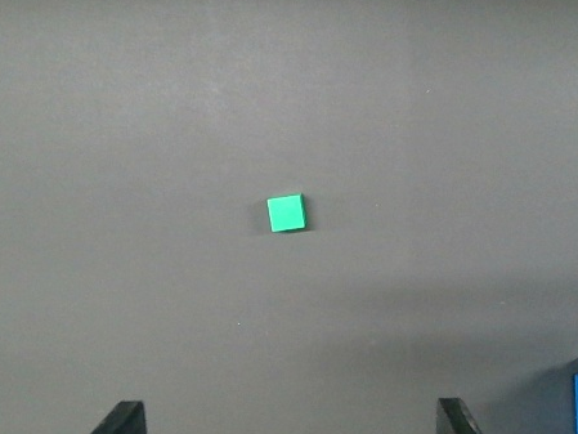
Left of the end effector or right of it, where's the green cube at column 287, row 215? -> Should be left.
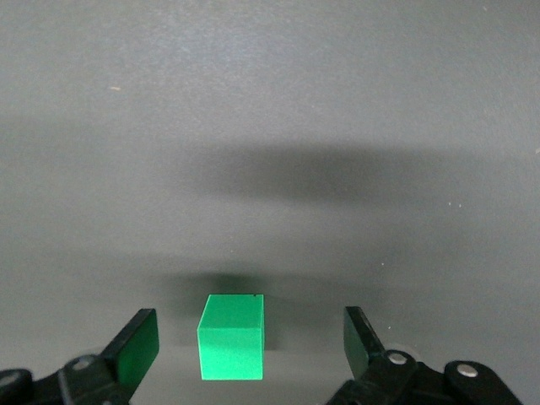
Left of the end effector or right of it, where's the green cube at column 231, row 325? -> Should be left.
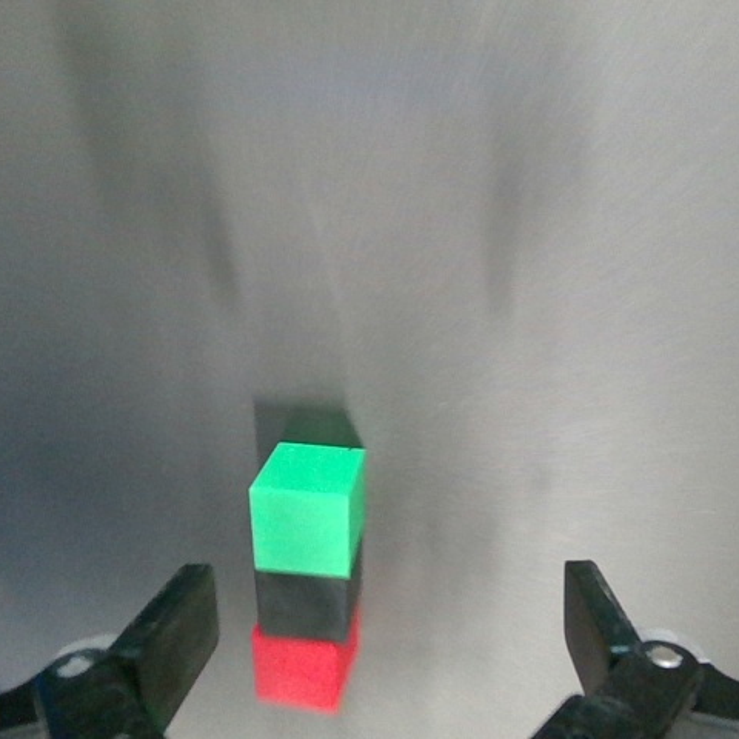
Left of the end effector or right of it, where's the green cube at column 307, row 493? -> Should be left.
